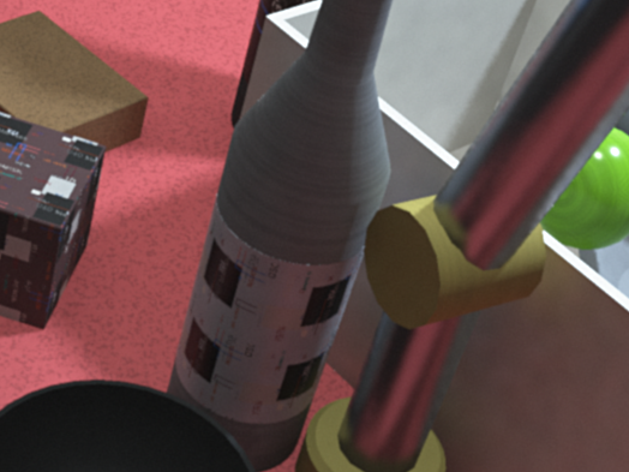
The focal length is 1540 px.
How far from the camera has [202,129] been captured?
1025 mm

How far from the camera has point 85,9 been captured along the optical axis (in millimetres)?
1100

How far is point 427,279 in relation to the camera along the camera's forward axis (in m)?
0.681

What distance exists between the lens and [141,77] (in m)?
1.053

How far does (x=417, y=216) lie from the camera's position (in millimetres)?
681

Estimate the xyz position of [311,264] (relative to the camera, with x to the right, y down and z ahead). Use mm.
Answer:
(-1, 13, 713)

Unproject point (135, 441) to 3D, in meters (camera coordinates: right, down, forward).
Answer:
(-0.091, 0.104, 0.776)

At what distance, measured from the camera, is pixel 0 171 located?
82.6 cm

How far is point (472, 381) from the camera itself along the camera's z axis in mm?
802

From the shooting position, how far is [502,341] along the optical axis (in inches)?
30.59

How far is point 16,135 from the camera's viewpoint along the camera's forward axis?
0.852 meters

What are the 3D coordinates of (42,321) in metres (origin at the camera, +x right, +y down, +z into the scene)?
(-0.149, 0.047, 0.846)
